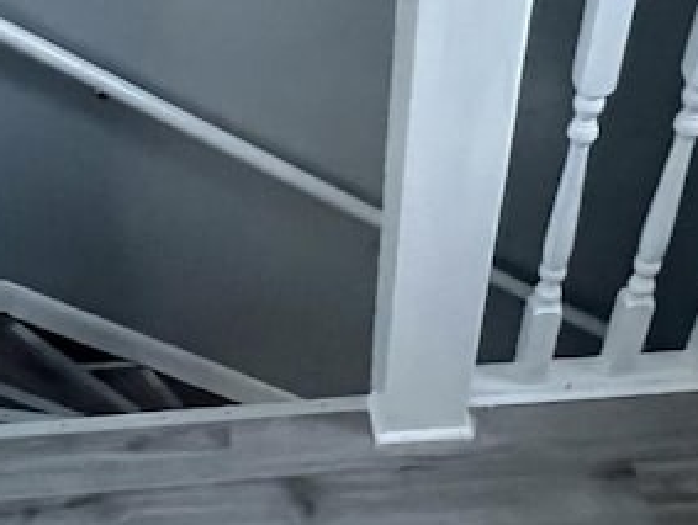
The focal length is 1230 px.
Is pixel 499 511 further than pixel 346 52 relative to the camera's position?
No

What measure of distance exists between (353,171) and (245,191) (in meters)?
0.24

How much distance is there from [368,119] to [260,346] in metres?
0.72

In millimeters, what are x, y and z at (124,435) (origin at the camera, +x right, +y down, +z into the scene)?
(-329, 253, 1793)

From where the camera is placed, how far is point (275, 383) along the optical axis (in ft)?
10.1

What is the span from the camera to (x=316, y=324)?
297cm

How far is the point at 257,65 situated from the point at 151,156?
31cm

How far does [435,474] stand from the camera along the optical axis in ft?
5.79

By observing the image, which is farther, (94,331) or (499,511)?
(94,331)

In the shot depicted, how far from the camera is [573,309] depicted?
292cm

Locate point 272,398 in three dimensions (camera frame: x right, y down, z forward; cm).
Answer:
(-19, 34, 311)

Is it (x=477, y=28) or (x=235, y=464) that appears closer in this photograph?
(x=477, y=28)

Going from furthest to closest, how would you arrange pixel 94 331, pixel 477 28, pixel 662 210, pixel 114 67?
pixel 94 331
pixel 114 67
pixel 662 210
pixel 477 28

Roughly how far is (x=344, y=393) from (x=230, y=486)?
4.73ft

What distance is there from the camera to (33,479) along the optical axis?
68.6 inches

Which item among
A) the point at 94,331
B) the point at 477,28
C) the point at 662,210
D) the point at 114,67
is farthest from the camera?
the point at 94,331

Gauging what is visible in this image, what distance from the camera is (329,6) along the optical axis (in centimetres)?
235

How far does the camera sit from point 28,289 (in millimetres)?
2696

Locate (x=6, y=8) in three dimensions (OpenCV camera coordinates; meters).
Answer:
(-0.62, -0.46, 2.23)

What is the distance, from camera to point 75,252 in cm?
268

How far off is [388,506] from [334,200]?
97cm

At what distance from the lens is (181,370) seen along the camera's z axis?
295 centimetres

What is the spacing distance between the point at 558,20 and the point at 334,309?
909 millimetres
